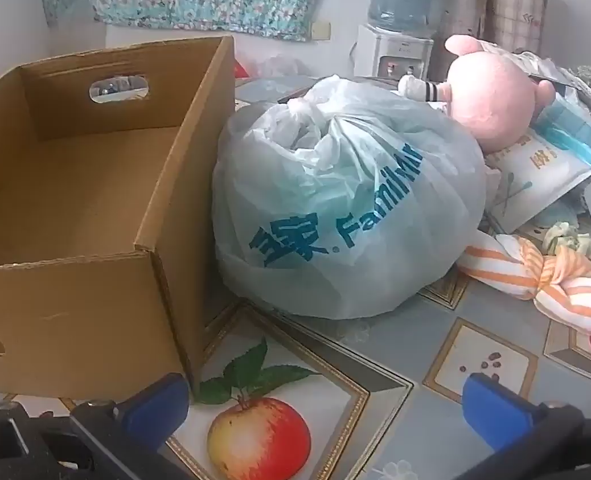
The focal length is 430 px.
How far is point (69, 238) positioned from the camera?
35.0cm

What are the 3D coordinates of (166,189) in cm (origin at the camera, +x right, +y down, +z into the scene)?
(-6.2, -2.5, 19.9)

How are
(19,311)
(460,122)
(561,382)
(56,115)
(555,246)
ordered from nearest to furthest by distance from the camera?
(19,311), (561,382), (555,246), (460,122), (56,115)

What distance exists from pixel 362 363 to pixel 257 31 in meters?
1.897

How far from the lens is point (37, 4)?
4.906 ft

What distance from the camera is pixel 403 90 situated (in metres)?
0.369

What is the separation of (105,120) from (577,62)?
7.821ft

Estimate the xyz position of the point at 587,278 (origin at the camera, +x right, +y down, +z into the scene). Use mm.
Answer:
(211, 24, 258)

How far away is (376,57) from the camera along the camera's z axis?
169.0 centimetres

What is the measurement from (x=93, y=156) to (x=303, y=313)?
35.1cm

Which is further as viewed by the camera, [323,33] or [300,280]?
[323,33]

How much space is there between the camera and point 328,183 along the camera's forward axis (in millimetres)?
252

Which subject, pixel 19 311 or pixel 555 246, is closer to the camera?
pixel 19 311

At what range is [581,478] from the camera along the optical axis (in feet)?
0.173

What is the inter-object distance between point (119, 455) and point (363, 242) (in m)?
0.195

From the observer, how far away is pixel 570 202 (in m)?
0.380

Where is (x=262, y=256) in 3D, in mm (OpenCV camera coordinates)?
(-20, 10, 260)

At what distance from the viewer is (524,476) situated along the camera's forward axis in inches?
2.33

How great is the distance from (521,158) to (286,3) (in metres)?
1.725

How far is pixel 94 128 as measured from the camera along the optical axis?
0.505m

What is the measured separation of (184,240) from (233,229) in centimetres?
5.6

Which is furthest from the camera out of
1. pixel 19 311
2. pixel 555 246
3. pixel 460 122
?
pixel 460 122
